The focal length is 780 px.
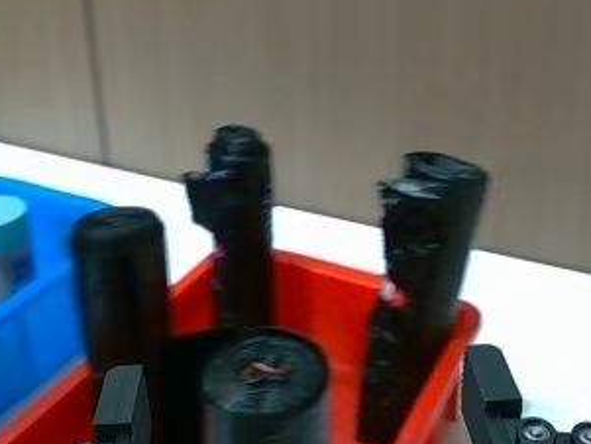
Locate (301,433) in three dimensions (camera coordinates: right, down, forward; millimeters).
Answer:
(2, 67, 256)

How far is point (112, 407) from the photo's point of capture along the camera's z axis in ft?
0.492

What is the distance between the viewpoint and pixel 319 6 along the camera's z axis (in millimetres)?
618

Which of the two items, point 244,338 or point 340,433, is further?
point 340,433

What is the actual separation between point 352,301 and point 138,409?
34.8 centimetres

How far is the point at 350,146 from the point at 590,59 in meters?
0.210

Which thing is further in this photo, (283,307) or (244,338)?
(283,307)

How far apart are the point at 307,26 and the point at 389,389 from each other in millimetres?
323

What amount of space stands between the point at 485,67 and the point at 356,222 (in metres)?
0.190

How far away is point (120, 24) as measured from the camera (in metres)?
0.715

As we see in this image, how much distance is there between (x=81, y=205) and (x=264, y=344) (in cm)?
33.5

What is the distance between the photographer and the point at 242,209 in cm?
45.3

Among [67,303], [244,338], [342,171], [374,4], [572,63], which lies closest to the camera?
[244,338]

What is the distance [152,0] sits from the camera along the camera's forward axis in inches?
27.11

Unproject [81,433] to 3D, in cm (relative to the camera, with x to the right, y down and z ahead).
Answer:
(-11.1, 10.9, 41.3)

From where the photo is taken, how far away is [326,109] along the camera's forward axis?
659mm

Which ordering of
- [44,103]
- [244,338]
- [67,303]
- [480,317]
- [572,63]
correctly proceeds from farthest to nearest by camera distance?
[44,103]
[572,63]
[67,303]
[480,317]
[244,338]

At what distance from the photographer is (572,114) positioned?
57.0 cm

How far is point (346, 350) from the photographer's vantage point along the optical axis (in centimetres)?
51.3

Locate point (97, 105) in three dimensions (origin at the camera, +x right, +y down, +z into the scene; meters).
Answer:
(-0.201, -0.119, 0.776)

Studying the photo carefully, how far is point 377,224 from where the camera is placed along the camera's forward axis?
69.2cm

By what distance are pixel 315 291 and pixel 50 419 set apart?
0.182 meters

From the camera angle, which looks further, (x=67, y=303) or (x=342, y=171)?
(x=342, y=171)
